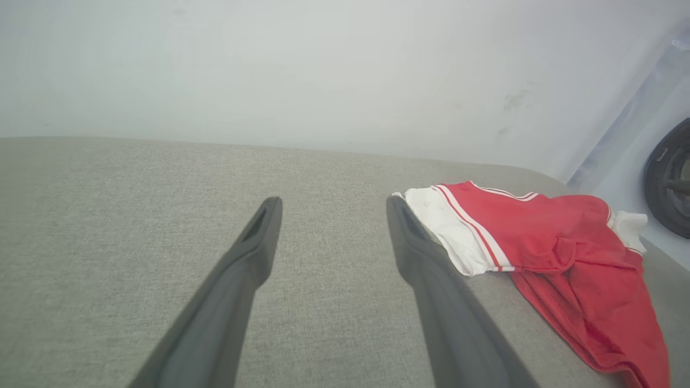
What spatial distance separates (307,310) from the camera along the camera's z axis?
20.0 cm

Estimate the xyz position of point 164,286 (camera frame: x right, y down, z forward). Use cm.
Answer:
(-13.2, 7.5, 19.2)

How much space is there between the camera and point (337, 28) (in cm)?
52.9

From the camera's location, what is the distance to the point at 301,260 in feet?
0.78

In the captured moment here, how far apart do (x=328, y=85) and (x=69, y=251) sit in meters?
0.51

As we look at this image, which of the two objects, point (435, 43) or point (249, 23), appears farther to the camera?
point (435, 43)

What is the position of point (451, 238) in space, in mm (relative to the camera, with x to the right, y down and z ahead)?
(127, 62, 306)

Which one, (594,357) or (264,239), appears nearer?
(264,239)

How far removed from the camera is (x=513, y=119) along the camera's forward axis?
31.14 inches

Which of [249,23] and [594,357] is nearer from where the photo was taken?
[594,357]

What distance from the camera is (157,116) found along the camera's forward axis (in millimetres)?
532

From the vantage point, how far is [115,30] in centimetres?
43.8

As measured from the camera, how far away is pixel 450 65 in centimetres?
63.8

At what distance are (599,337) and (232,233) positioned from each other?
33.5 cm

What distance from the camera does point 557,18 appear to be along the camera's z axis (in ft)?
2.10

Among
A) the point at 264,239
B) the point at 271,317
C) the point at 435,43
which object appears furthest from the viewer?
the point at 435,43

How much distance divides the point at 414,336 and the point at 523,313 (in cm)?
12.0

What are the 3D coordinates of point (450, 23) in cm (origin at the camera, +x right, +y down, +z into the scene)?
(24.4, -36.5, 58.2)

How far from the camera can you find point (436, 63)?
24.68 inches

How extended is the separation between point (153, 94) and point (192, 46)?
124mm

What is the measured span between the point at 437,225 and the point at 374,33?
43.9cm

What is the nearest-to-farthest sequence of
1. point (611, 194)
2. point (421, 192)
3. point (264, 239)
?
point (264, 239) → point (421, 192) → point (611, 194)

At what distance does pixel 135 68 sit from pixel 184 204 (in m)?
0.39
